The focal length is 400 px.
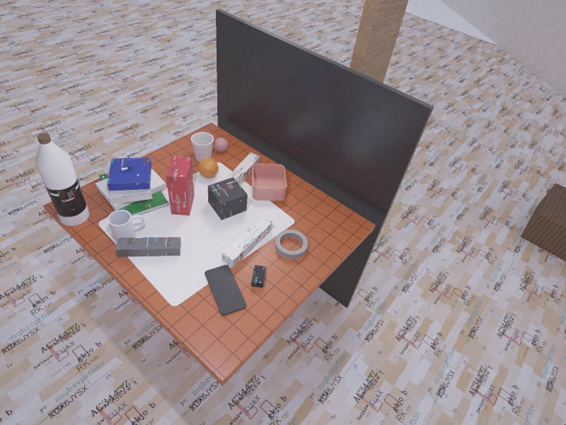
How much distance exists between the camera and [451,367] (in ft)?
5.602

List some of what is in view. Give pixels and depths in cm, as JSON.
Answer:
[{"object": "bin", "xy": [268, 180], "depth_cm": 149.8}, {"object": "box", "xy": [227, 198], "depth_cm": 129.8}, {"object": "cup", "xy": [202, 149], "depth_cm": 148.3}]

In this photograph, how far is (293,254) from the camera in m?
1.237

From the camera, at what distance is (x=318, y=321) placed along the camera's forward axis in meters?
1.794

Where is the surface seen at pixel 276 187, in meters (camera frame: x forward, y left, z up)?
(1.475, 0.025, 0.094)

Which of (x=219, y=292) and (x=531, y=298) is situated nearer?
(x=219, y=292)

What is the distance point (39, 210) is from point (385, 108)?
6.048ft

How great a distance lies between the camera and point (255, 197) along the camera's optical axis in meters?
1.413

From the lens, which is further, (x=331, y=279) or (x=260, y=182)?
(x=331, y=279)

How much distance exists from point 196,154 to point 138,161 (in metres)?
0.234

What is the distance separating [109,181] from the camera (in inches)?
50.02

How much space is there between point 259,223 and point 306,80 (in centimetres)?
50.7

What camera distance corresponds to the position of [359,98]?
123.2cm

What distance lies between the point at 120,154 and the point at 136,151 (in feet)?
0.303

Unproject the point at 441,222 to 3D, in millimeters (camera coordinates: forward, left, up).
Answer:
(2330, -933, -60)

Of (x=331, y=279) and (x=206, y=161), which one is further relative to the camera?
(x=331, y=279)

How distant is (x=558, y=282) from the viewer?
2.107 metres

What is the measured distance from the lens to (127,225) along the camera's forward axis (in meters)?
1.183
